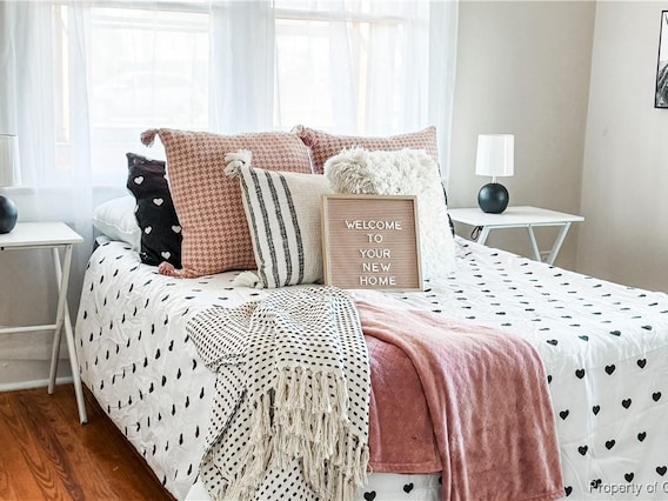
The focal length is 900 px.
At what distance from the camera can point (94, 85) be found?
328 centimetres

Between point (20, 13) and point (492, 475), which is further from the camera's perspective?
point (20, 13)

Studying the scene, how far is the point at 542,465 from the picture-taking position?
2060 millimetres

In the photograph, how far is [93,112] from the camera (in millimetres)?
3296

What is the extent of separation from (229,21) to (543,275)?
153 centimetres

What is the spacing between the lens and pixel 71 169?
10.8 ft

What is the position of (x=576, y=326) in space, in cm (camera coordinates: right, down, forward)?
(62, 19, 229)

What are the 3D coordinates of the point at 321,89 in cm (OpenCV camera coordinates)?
(-5, -67, 372)

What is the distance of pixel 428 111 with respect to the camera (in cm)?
395

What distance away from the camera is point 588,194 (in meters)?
4.59

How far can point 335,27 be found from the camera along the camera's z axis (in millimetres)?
3668

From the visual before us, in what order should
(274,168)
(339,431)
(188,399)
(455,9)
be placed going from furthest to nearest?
(455,9), (274,168), (188,399), (339,431)

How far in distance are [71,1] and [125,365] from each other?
1336 millimetres

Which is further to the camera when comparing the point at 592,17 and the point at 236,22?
the point at 592,17

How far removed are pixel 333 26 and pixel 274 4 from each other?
0.28 m

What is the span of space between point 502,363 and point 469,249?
1311mm

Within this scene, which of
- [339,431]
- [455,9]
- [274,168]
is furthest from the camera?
[455,9]

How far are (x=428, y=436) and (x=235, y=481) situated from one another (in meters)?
0.42

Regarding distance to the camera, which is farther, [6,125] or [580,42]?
[580,42]

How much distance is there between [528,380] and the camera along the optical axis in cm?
206

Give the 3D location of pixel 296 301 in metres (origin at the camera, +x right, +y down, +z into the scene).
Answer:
(-0.10, 0.13, 2.33)

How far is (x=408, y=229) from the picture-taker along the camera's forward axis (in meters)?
2.86

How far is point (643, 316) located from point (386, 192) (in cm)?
89
